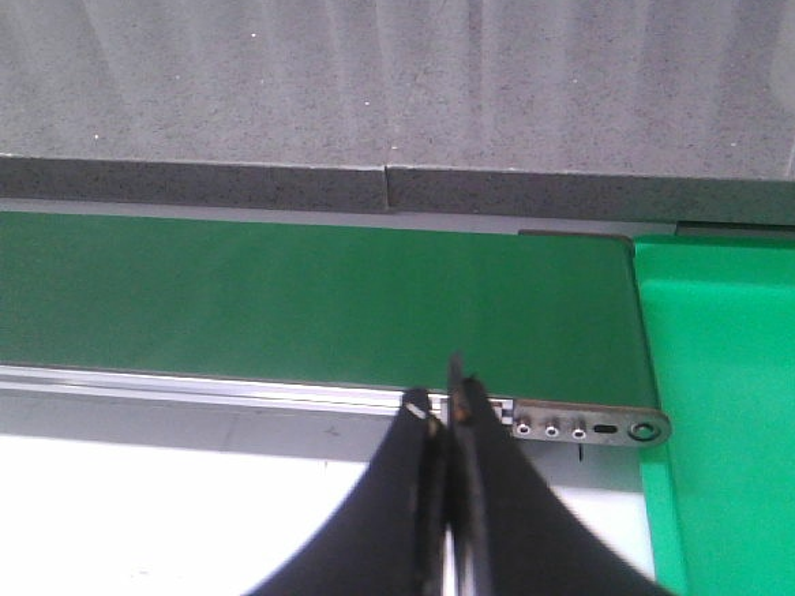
the bright green tray at (758, 486) left-right offset from the fingertips ... right: 7.2 inches
wrist image vertical delta from the gripper axis to the bright green tray at (758, 486) ... down: 7.5 inches
end effector approach distance the bright green tray at (758, 486) ... 8.7 inches
